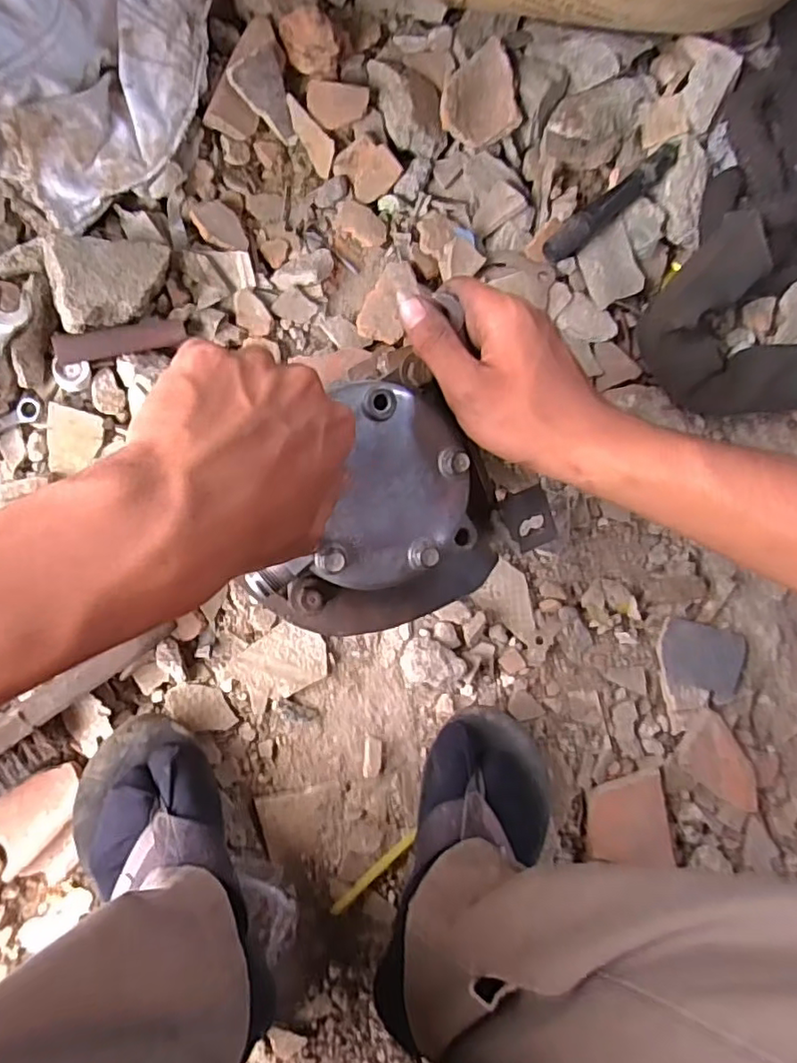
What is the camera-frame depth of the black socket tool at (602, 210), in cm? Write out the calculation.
Edge pixels: (546, 259), (677, 144)
Actual size across the view ≈ 15.2 cm
Apparent size = √((677 − 546)² + (259 − 144)²) = 174 px
Focal length ≈ 610 px
Distance from the camera = focal length × actual size / apparent size = 610 × 15.2 / 174 = 53.3 cm
